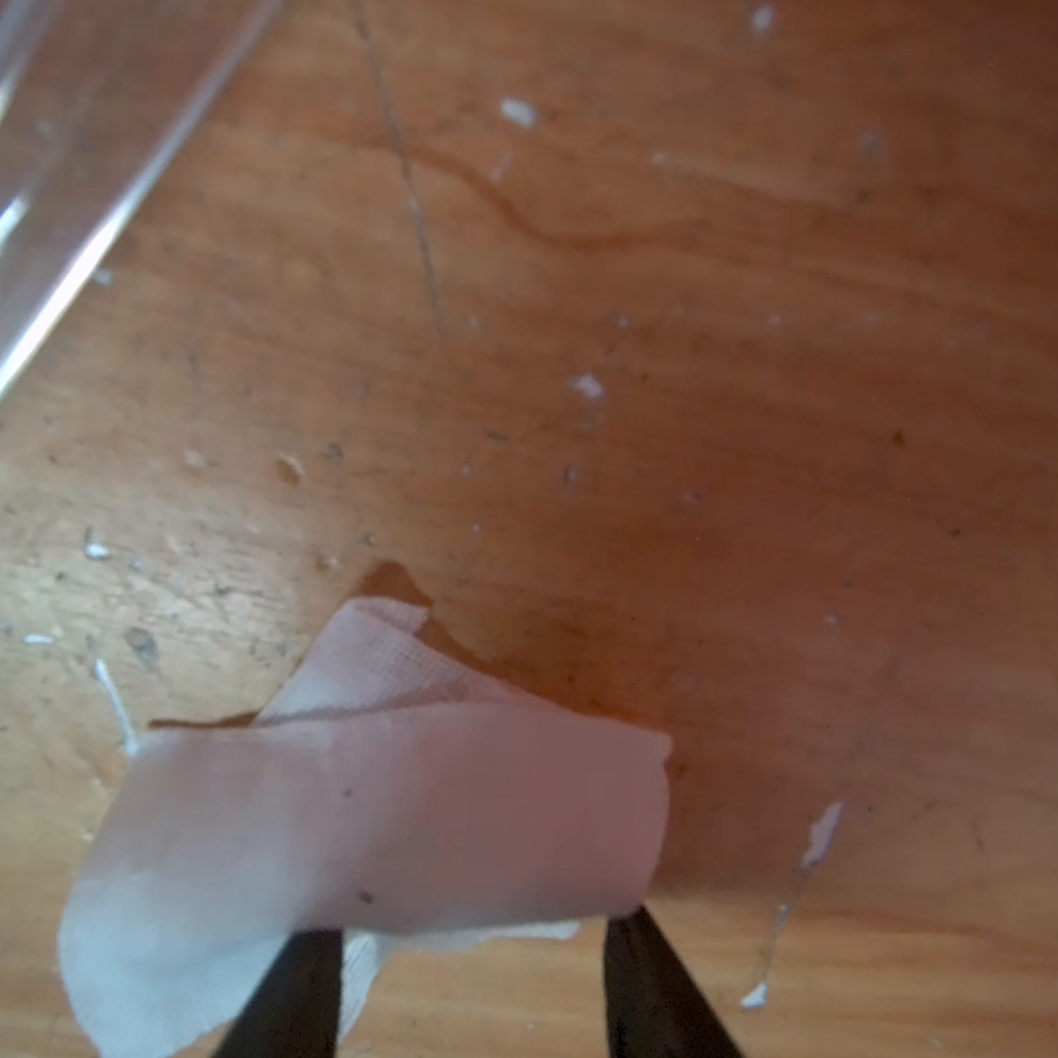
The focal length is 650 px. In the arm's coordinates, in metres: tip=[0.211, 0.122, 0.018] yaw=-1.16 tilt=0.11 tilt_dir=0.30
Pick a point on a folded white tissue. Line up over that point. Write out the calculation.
Folded white tissue: pixel (373, 817)
Where the gripper would land: (481, 880)
Gap right in the picture ≈ -0.015 m
Gap up in the picture ≈ 0.022 m
Picture right, in the arm's axes = (cos(yaw), sin(yaw)) = (cos(-1.16), sin(-1.16)) = (0.399, -0.917)
Picture up, in the arm's axes = (-sin(yaw), cos(yaw)) = (0.917, 0.399)
Move = gap right * picture right + gap up * picture up = -0.015 * (0.399, -0.917) + 0.022 * (0.917, 0.399) = (0.014, 0.023) m
New position = tip + move = (0.211, 0.122) + (0.014, 0.023) = (0.225, 0.145) m
Distance to move = sqrt(0.014^2 + 0.023^2) = 0.027 m
Lined up already (within 0.02 m)? 0.027 >= 0.02, so no
